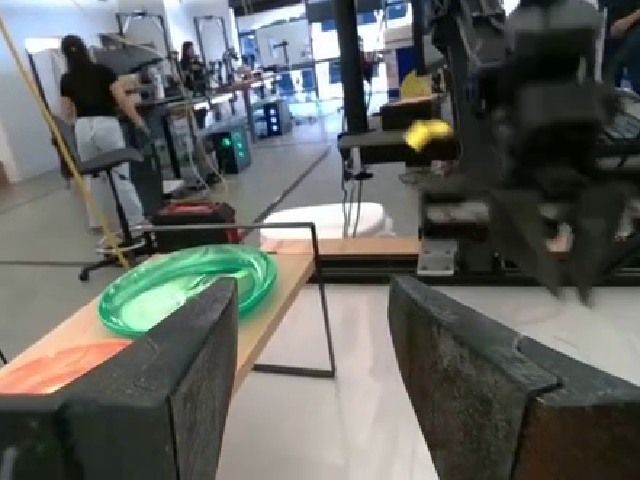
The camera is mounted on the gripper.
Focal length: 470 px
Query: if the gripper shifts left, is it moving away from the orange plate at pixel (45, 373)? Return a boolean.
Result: False
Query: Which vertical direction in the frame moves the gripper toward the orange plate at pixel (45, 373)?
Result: Down
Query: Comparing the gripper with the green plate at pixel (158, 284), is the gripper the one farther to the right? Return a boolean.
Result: True
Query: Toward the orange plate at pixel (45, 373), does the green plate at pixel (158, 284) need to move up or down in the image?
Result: Down
